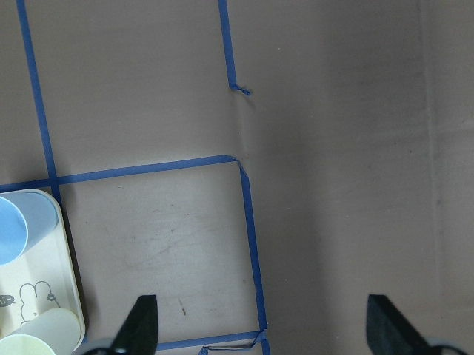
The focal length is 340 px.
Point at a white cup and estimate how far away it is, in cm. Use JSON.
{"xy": [53, 333], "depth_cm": 39.2}
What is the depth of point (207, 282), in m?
0.452
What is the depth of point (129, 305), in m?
0.454
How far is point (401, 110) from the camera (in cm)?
42.9
